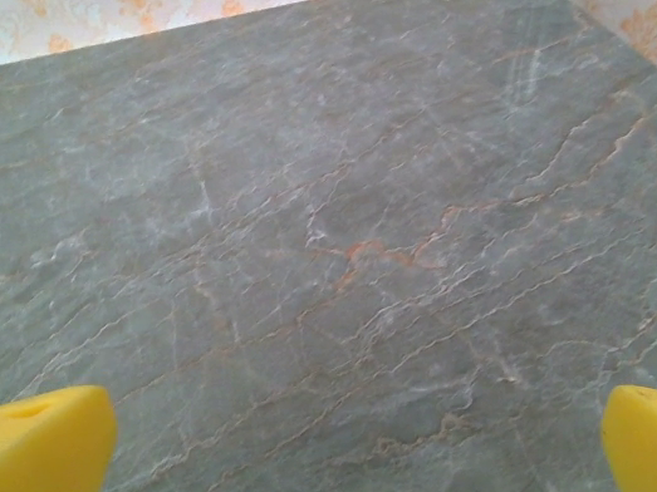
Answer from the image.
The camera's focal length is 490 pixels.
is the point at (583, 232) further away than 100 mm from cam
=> Yep.
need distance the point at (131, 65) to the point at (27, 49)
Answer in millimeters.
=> 113 mm.
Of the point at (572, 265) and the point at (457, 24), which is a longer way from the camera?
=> The point at (457, 24).
